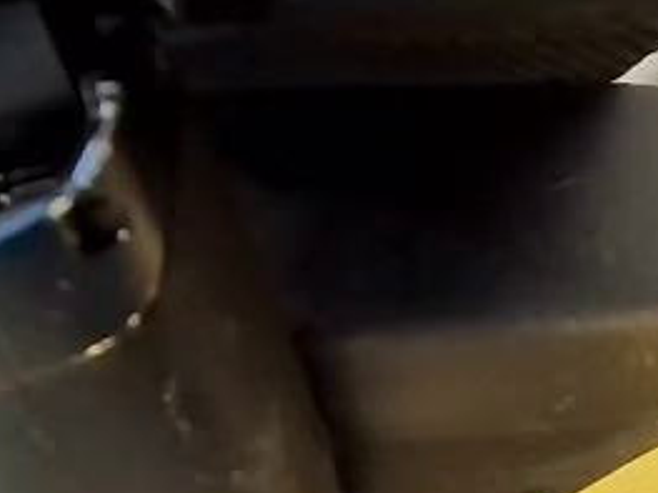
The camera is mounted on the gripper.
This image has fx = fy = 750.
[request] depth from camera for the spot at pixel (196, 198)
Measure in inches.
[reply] Its depth is about 2.3 inches.
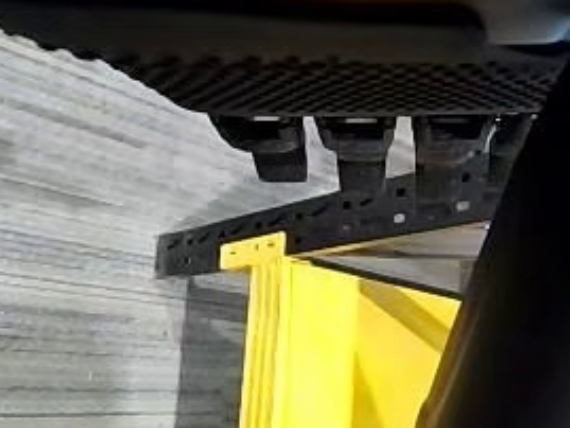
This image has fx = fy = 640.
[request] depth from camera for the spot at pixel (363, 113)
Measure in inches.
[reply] Its depth is about 3.8 inches.
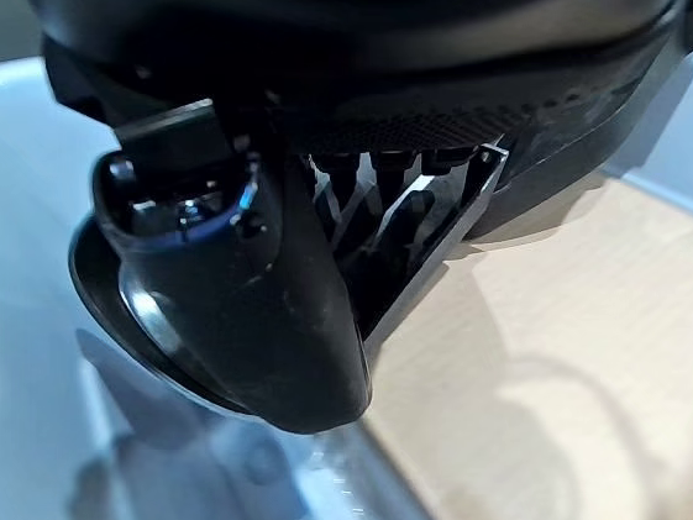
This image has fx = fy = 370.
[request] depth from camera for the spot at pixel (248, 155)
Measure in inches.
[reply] Its depth is about 2.2 inches.
